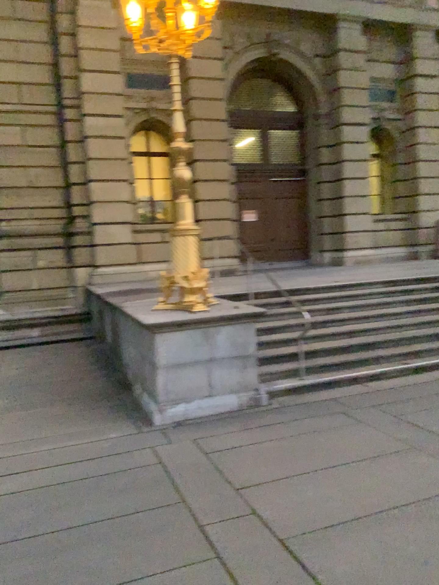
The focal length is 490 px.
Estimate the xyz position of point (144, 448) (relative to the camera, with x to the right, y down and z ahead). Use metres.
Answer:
(-0.70, 1.52, 4.57)

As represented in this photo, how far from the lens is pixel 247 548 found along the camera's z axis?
2.95 metres

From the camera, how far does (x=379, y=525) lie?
121 inches

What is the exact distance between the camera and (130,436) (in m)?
4.86

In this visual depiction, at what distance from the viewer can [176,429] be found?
4.99 meters

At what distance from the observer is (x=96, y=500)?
11.9 ft

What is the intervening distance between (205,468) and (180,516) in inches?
29.2

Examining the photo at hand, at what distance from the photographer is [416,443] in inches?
168

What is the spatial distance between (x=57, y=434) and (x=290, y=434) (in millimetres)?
2357

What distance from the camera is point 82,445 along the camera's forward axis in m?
4.68

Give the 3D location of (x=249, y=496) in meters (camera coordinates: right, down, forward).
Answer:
(0.23, 1.54, 3.58)

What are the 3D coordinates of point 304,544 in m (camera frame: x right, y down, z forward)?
(0.52, 1.57, 2.95)

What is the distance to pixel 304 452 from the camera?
427 cm

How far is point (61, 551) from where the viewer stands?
302 cm
